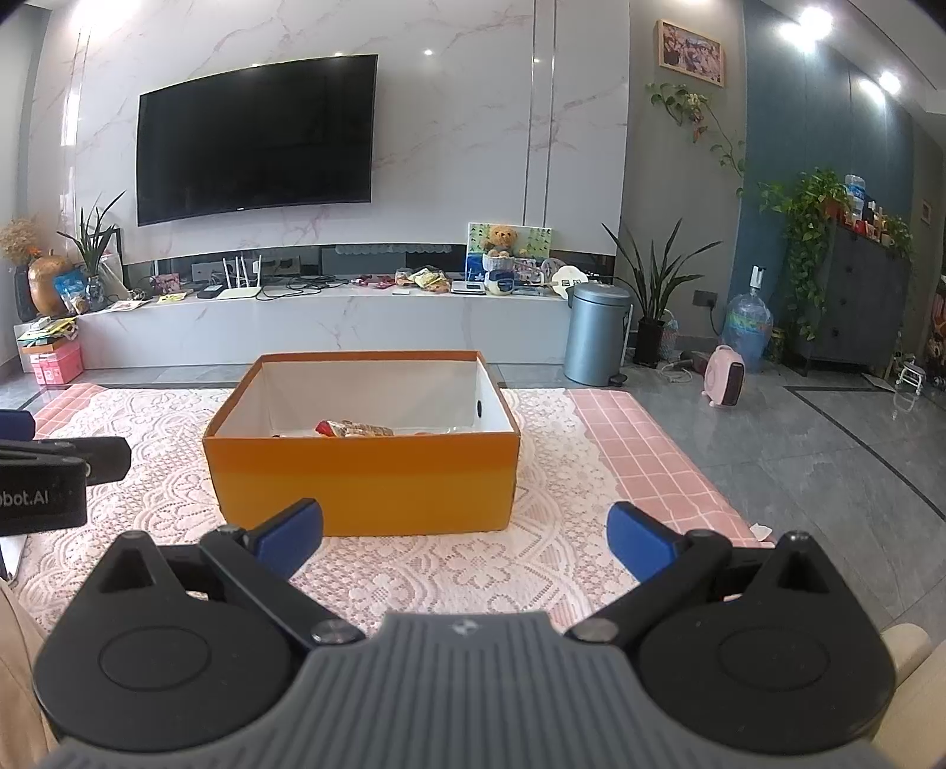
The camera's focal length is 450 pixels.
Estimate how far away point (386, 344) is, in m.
1.876
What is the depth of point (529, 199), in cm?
188.6
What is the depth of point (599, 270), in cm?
206.3
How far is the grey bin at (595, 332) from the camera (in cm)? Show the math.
Actual size ≈ 24.0 cm
Opposite edges: (567, 333), (625, 336)
Size in pixels = √((625 − 567)² + (336 − 333)²) = 58 px
Distance = focal length × actual size ÷ size in pixels = 450 × 24.0 ÷ 58 = 186.2 cm
